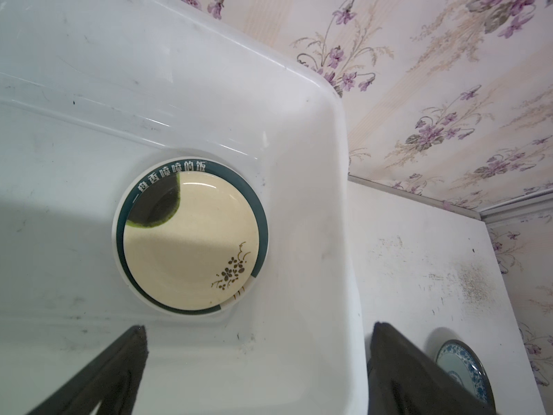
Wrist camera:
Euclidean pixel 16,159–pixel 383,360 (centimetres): 35.3
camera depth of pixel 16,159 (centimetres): 22.3
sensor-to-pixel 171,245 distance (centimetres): 26.5
